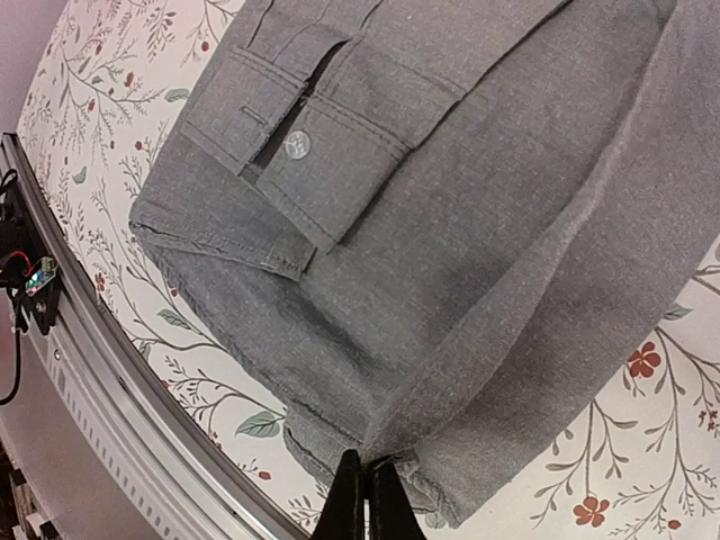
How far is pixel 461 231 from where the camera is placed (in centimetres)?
14.2

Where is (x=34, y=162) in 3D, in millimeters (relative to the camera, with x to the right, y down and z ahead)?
(-344, -110, 289)

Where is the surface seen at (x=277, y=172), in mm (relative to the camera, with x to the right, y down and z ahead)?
(-36, -40, 157)

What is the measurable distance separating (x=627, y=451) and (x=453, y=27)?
0.19 metres

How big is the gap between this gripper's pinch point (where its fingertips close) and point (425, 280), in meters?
0.08

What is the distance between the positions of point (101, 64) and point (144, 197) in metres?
0.17

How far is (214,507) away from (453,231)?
229mm

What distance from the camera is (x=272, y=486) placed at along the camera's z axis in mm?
187

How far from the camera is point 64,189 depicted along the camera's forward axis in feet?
0.84

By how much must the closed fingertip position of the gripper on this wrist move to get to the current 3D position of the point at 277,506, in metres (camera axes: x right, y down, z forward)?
(-0.050, 0.085, 0.094)

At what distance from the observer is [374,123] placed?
0.473 ft

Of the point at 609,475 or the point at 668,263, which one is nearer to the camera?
the point at 668,263

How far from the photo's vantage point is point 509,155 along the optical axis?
0.437 feet

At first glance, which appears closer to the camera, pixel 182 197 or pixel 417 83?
pixel 417 83

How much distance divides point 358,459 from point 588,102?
0.473ft

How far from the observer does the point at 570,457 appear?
130 mm

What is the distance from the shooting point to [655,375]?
117 millimetres

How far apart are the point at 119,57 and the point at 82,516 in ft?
1.63

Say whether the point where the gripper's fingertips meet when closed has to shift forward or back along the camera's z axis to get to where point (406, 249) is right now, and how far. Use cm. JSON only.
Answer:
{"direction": "forward", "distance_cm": 5.6}

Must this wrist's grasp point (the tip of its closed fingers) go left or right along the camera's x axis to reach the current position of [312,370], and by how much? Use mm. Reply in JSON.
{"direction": "left", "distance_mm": 22}

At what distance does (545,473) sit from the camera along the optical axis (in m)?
0.14

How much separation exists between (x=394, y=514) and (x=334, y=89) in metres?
0.15

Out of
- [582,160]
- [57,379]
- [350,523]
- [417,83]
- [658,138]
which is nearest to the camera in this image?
[350,523]

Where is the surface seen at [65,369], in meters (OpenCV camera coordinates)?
(-0.272, 0.093, 0.271)

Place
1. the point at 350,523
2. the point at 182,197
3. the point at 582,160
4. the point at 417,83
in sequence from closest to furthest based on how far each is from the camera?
the point at 350,523
the point at 582,160
the point at 417,83
the point at 182,197

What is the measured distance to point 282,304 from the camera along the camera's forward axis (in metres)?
0.16

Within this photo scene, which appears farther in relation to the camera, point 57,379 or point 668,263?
point 57,379
